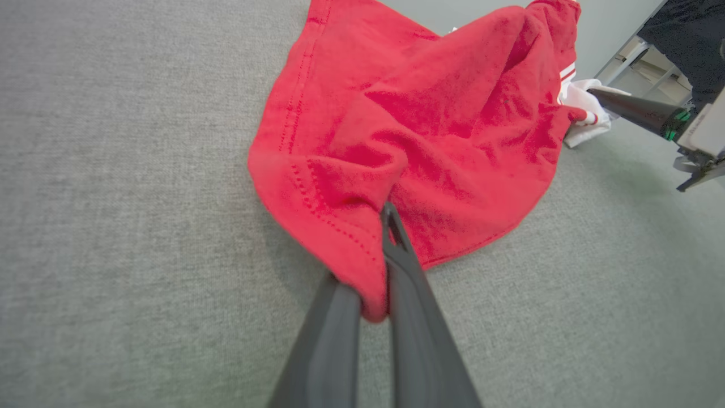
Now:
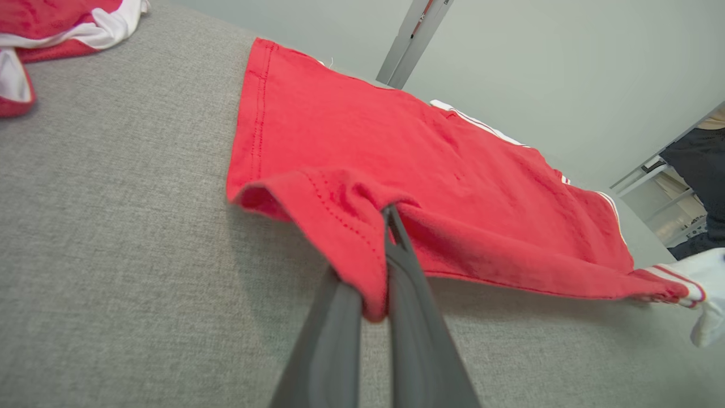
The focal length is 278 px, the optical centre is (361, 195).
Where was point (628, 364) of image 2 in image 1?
[618, 242]
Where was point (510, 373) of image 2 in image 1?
[465, 278]
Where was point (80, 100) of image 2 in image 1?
out of view
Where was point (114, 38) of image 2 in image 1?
out of view
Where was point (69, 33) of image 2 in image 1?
out of view
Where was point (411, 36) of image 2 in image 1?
out of view
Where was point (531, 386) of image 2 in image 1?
[495, 288]
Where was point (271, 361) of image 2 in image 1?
[103, 328]
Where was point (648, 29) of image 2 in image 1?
out of view
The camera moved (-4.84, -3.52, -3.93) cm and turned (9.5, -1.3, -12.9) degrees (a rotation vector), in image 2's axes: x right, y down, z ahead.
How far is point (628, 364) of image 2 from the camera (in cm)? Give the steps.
Same point in image 1: (618, 242)
Lens distortion: too large to triangulate
Depth by eye ≈ 21.0 cm
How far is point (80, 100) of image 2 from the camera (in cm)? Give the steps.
Same point in image 1: out of view, so can't triangulate
Depth by eye ≈ 15.3 cm
